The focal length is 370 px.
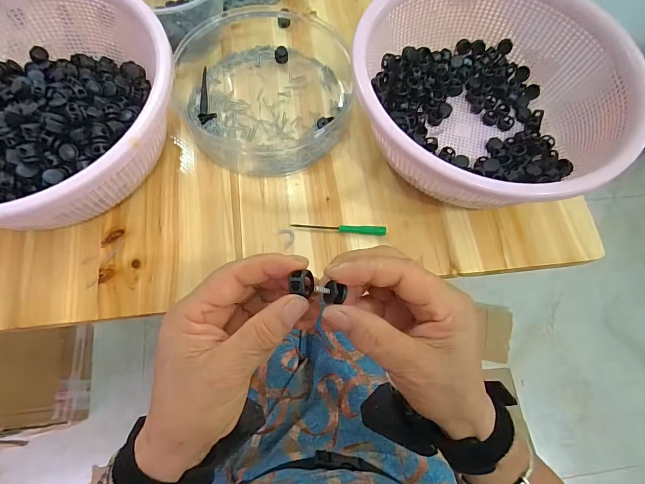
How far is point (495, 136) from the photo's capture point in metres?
0.45

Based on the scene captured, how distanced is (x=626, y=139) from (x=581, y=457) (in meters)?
1.04

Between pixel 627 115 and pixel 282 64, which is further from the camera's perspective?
pixel 282 64

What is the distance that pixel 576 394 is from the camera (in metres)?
1.06

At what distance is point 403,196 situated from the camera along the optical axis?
1.365 feet

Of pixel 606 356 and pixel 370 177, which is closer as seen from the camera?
pixel 370 177

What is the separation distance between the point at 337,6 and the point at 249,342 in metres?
0.51

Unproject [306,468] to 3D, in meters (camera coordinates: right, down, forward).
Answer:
(-0.017, 0.246, 0.402)

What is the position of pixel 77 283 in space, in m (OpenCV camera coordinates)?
(-0.239, 0.041, 0.367)

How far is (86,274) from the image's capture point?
372 millimetres

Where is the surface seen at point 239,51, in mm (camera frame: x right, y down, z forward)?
(-107, -246, 490)

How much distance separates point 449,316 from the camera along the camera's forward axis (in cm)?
21.1

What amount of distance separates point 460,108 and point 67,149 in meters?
0.42

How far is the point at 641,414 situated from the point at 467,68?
124.9 cm

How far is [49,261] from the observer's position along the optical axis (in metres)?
0.38

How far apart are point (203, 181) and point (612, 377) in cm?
135.5

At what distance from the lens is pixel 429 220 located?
0.41 metres

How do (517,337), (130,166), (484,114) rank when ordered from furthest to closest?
(517,337)
(484,114)
(130,166)

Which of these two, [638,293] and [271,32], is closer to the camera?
[271,32]

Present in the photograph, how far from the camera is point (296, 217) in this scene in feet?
1.32

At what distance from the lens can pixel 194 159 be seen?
0.42 meters

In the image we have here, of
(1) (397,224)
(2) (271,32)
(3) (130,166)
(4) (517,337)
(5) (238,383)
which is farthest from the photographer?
(4) (517,337)

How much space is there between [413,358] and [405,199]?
24.0 cm
